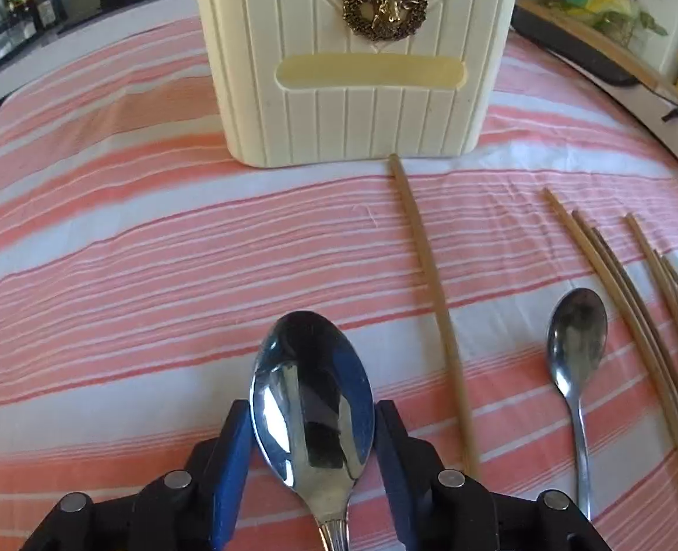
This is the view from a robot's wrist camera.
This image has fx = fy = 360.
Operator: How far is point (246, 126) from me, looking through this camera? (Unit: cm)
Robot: 17.3 centimetres
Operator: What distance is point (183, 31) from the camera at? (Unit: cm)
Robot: 39.3 centimetres
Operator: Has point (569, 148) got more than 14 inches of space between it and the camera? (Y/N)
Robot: N
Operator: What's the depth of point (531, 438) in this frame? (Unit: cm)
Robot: 11.3 centimetres
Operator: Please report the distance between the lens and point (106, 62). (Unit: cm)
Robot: 34.5 centimetres
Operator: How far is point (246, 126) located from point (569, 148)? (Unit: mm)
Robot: 244 millimetres
